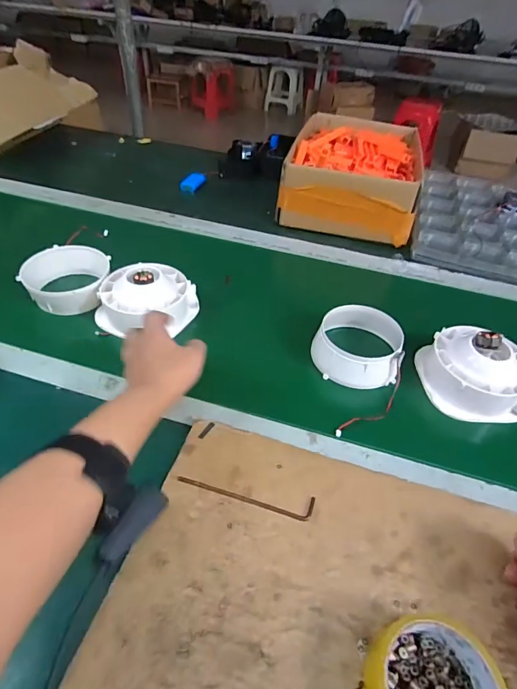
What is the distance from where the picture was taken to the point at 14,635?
0.772 ft

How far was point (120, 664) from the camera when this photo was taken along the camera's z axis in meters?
0.315

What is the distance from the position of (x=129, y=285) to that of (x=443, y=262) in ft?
1.927

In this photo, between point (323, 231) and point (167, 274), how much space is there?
358 millimetres

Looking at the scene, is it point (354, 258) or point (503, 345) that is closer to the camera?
point (503, 345)

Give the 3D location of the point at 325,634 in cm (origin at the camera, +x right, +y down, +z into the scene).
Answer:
(5.6, 24.3, 33.6)

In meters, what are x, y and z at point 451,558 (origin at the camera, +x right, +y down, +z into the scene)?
(0.186, 0.206, 0.387)

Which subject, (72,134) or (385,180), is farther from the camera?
(72,134)

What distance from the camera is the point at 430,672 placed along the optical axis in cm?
31.1

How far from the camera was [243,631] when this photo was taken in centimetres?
33.6

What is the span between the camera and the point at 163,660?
0.315 meters

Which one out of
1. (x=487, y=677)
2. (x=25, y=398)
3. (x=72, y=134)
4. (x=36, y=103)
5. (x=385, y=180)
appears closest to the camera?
(x=487, y=677)

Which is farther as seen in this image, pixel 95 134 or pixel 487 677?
pixel 95 134

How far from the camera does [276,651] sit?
32.8 centimetres

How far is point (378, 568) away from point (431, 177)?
1.026 meters

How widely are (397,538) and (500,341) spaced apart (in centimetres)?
29.6

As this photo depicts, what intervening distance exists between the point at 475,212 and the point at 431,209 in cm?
9.6

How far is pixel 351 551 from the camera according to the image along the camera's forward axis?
38.0 centimetres

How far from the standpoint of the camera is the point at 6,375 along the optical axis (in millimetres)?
523

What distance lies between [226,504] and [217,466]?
43 mm

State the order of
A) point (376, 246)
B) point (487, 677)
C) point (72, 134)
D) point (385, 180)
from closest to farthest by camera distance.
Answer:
1. point (487, 677)
2. point (385, 180)
3. point (376, 246)
4. point (72, 134)

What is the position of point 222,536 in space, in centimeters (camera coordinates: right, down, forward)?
(-3.4, 18.5, 38.8)

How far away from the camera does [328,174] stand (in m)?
0.759
